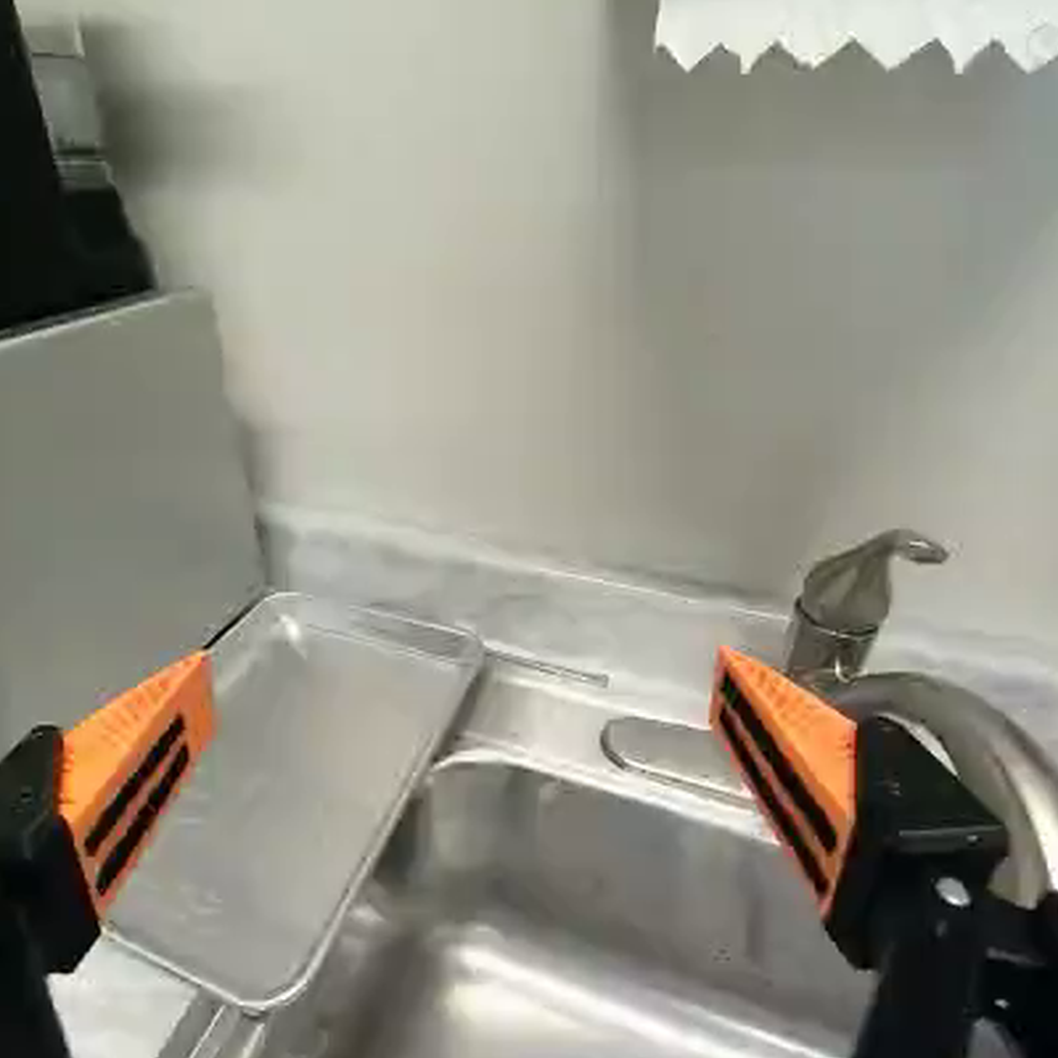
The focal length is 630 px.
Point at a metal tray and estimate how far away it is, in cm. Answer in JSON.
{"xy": [337, 696], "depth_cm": 55.4}
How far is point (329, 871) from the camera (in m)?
0.41
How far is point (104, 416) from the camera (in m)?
0.42
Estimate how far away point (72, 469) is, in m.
0.41
